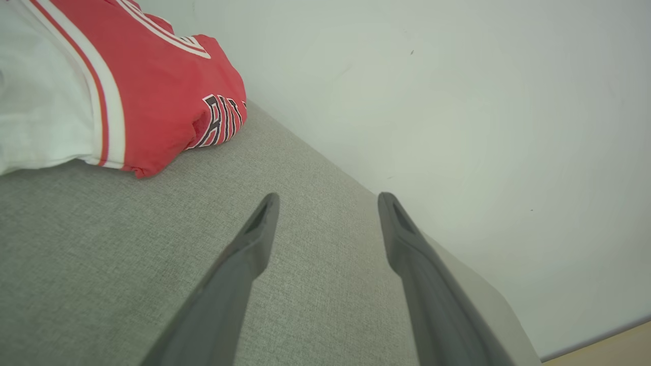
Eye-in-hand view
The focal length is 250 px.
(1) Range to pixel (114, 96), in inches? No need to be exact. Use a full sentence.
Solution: Pixel (114, 96) appears at a camera distance of 7 in.
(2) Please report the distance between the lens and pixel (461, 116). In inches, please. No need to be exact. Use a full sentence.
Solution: In camera coordinates, pixel (461, 116) has a depth of 22 in.
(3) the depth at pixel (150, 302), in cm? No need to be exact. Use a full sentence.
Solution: The estimated depth of pixel (150, 302) from the camera is 15 cm.
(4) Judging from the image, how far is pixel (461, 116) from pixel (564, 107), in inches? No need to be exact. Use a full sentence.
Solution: Measured point to point, pixel (461, 116) and pixel (564, 107) are 10 in apart.
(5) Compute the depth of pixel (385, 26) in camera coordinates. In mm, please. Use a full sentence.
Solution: The estimated depth of pixel (385, 26) from the camera is 484 mm.
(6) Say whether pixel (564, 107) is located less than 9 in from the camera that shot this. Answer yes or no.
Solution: no
